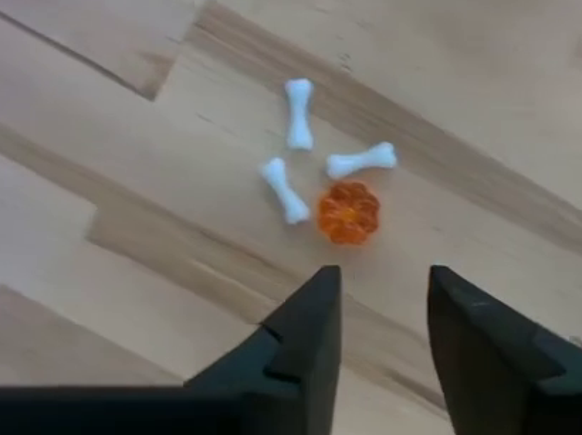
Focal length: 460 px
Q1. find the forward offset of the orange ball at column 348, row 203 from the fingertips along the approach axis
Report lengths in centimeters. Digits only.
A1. 6.2

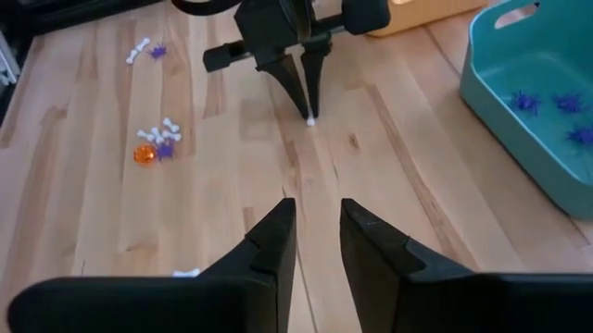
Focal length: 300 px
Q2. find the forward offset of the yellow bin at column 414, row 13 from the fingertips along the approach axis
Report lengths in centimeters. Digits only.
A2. 29.6

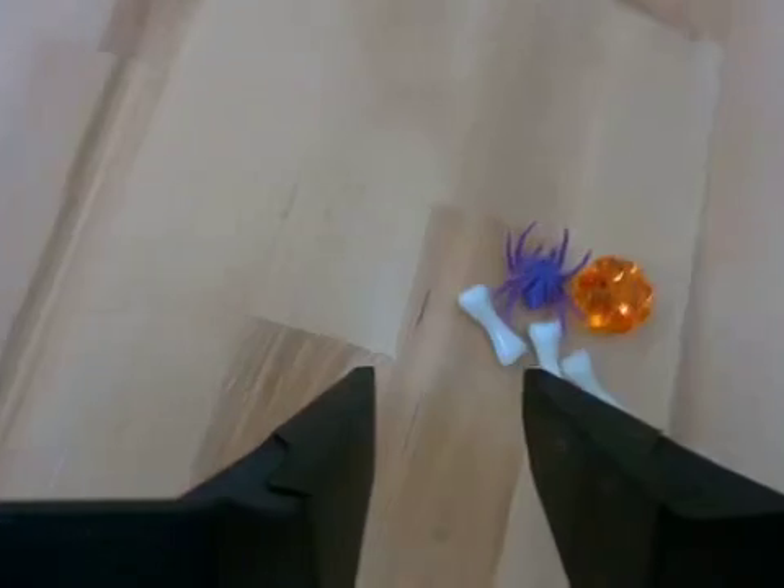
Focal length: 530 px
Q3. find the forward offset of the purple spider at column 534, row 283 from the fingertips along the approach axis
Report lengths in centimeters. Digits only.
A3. 5.6

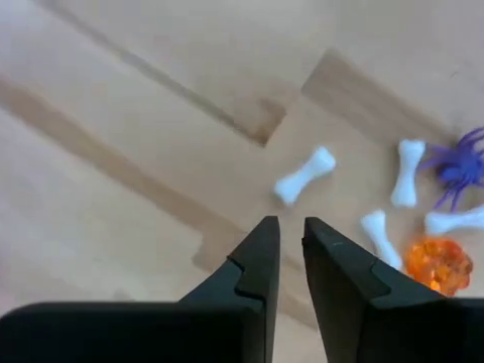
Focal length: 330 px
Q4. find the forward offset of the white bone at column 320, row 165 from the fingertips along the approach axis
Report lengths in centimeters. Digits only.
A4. 2.4

